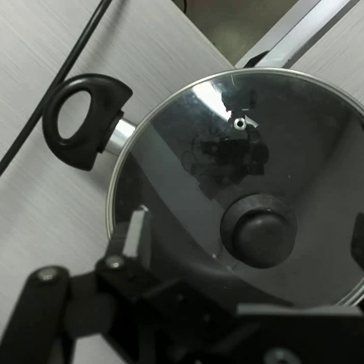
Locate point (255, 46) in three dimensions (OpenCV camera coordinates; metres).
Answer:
(0.078, -0.145, 0.399)

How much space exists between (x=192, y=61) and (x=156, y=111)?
0.118 meters

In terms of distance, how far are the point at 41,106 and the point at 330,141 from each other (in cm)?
28.0

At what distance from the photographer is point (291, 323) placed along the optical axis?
94 mm

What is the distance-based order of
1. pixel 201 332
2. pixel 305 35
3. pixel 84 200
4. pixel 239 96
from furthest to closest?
pixel 84 200 → pixel 305 35 → pixel 239 96 → pixel 201 332

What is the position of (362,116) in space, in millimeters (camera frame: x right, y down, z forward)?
(142, -52, 291)

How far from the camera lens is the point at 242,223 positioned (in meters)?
0.280

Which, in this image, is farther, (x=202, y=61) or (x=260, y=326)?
(x=202, y=61)

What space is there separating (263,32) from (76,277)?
362 millimetres

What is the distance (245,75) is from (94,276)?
22.7 cm

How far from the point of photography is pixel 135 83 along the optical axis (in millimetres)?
406

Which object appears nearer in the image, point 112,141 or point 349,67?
point 112,141

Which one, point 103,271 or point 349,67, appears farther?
point 349,67

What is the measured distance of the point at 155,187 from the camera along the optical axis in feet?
1.099

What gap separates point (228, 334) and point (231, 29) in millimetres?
376

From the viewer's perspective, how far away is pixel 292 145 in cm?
31.5

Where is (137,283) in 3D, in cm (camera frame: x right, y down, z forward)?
(-1.3, 2.9, 10.6)

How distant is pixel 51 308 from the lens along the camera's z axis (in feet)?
0.310

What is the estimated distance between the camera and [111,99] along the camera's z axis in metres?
0.306

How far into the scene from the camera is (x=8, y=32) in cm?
39.8

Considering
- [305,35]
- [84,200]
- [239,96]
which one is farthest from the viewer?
[84,200]

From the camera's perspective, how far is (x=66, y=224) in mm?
451

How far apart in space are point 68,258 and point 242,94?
0.300 m
